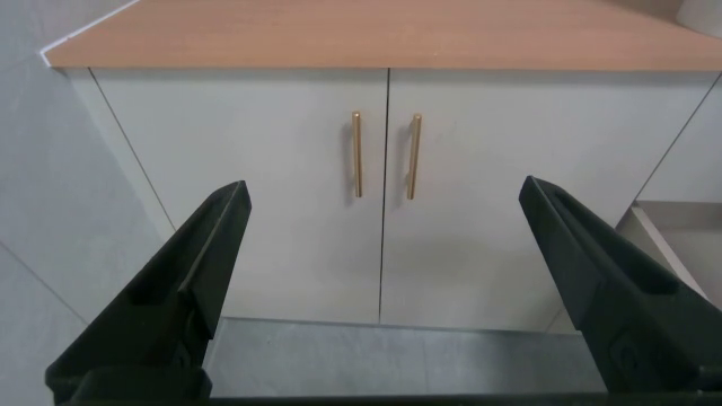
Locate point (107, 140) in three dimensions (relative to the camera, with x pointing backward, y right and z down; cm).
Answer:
(-55.5, -38.2, -10.9)

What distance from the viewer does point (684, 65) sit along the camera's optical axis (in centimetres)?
42.2

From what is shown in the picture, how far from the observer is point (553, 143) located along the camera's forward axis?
511 millimetres

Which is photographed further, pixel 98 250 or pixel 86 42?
pixel 98 250

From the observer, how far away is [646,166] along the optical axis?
1.748 feet

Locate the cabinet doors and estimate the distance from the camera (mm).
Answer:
(384, 226), 647 mm

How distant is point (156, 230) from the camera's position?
2.252ft

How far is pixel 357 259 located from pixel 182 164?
353mm

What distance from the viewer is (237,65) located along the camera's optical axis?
450 mm

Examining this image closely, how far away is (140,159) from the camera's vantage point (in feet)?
1.885

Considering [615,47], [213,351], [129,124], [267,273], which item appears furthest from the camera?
[213,351]

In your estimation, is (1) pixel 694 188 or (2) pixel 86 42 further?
(1) pixel 694 188

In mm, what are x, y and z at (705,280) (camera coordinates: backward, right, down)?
(-710, 690, 136)

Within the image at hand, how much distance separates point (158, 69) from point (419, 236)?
0.474 meters

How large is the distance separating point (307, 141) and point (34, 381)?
1.548ft

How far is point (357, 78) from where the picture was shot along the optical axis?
461 millimetres

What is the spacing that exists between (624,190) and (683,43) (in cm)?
21.1

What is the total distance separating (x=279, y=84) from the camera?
1.549ft
